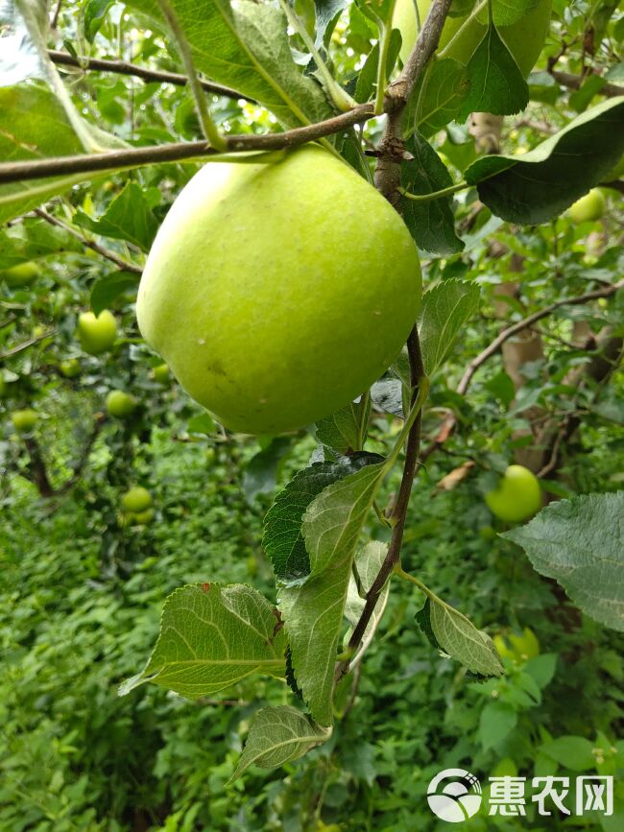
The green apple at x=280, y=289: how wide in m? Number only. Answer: 0.072
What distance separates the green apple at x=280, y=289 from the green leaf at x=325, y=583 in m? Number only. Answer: 0.090
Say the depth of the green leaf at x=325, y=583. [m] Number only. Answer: 0.245
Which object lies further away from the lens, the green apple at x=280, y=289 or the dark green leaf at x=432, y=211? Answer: dark green leaf
